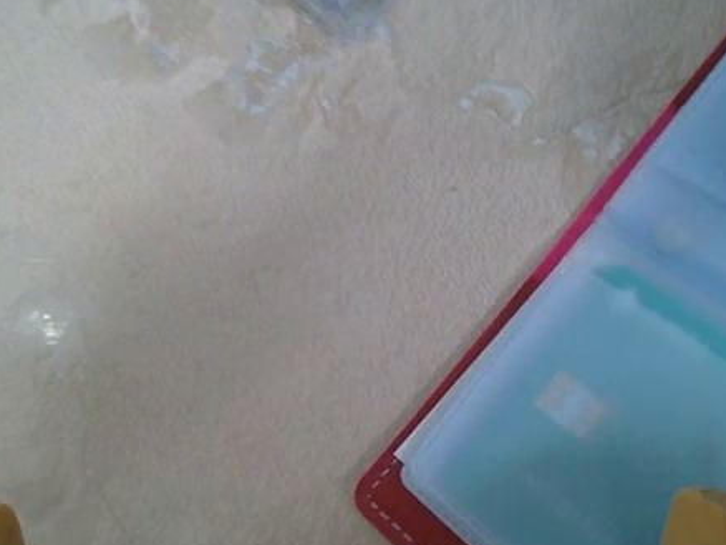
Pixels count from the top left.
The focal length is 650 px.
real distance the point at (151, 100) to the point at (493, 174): 9 centimeters
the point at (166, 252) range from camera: 16 centimeters
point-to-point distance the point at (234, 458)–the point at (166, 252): 5 centimeters
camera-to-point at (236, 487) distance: 14 centimeters
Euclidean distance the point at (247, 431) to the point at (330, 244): 5 centimeters
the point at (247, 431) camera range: 14 centimeters
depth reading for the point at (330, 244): 15 centimeters
